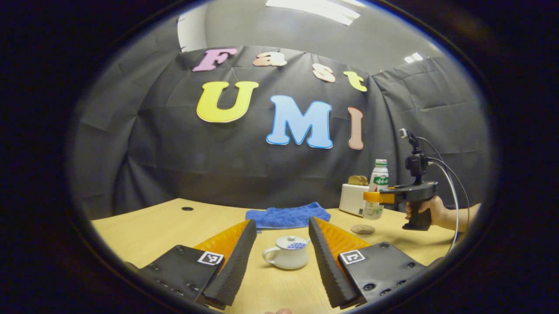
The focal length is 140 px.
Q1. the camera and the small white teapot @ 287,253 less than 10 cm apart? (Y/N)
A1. N.

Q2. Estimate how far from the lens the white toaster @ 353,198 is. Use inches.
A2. Roughly 24.6 in.

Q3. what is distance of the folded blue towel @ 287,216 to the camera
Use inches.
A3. 20.7 in.

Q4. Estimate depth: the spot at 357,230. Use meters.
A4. It's 0.406 m away.

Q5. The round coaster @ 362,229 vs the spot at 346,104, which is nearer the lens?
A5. The nearer one is the round coaster @ 362,229.

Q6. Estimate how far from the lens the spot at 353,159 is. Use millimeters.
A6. Estimated at 803 mm.

